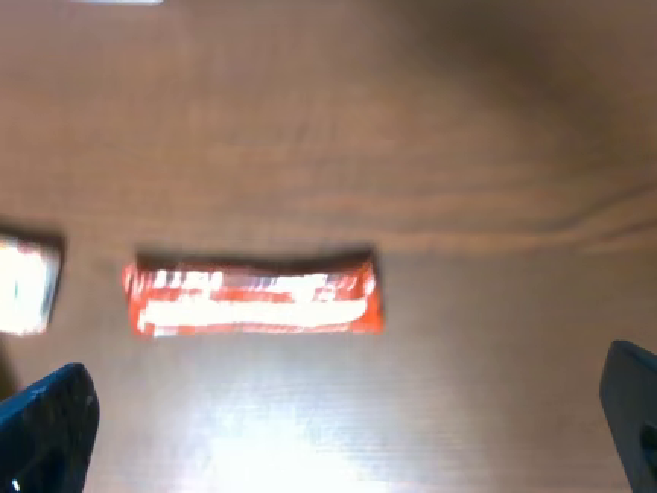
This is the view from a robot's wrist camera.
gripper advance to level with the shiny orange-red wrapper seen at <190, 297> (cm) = 21.1
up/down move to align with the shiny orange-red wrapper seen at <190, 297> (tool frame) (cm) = 11.9 down
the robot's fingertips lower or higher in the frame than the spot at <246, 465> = higher
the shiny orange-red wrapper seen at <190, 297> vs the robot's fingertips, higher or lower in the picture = higher
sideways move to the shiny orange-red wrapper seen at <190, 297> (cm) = 10.1 to the left
